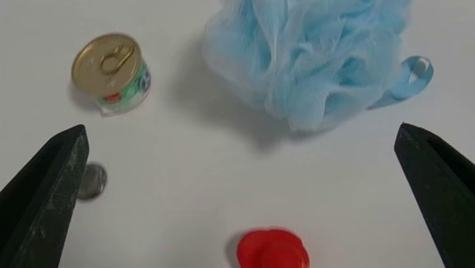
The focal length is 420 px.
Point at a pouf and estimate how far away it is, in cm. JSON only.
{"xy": [308, 34], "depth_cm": 25.7}
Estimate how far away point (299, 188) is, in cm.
31.9
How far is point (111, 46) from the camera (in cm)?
37.8
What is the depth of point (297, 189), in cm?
31.8
